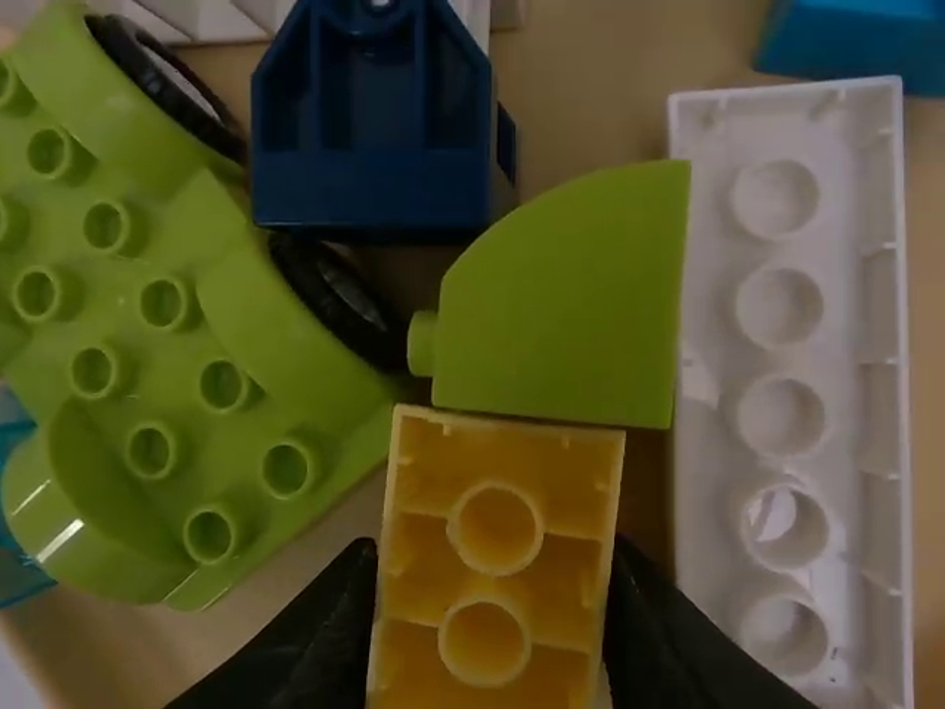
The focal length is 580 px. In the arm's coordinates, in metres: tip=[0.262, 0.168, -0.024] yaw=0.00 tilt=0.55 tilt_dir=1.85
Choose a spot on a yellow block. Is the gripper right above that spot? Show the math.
Yellow block: pixel (504, 440)
Where the gripper would land: (488, 569)
Offset right in the picture ≈ 0.006 m
Offset up in the picture ≈ 0.022 m
Picture right, in the arm's axes = (cos(yaw), sin(yaw)) = (cos(0.00), sin(0.00)) = (1.000, 0.000)
Picture up, in the arm's axes = (-sin(yaw), cos(yaw)) = (0.000, 1.000)
Move = offset right · picture right + offset up · picture up = 0.006 · (1.000, 0.000) + 0.022 · (0.000, 1.000) = (0.006, 0.022) m
Target = tip + move = (0.262, 0.168) + (0.006, 0.022) = (0.268, 0.190) m
Distance to move = √(0.006² + 0.022²) = 0.023 m
Lined up (within 0.02 m)? 0.023 ≥ 0.02, so no
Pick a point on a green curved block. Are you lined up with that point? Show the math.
Green curved block: pixel (569, 318)
Where the gripper would land: (488, 569)
Offset right in the picture ≈ 0.014 m
Offset up in the picture ≈ 0.038 m
Picture right, in the arm's axes = (cos(yaw), sin(yaw)) = (cos(0.00), sin(0.00)) = (1.000, 0.000)
Picture up, in the arm's axes = (-sin(yaw), cos(yaw)) = (0.000, 1.000)
Move = offset right · picture right + offset up · picture up = 0.014 · (1.000, 0.000) + 0.038 · (0.000, 1.000) = (0.014, 0.038) m
Target = tip + move = (0.262, 0.168) + (0.014, 0.038) = (0.276, 0.206) m
Distance to move = √(0.014² + 0.038²) = 0.040 m
Lined up (within 0.02 m)? 0.040 ≥ 0.02, so no
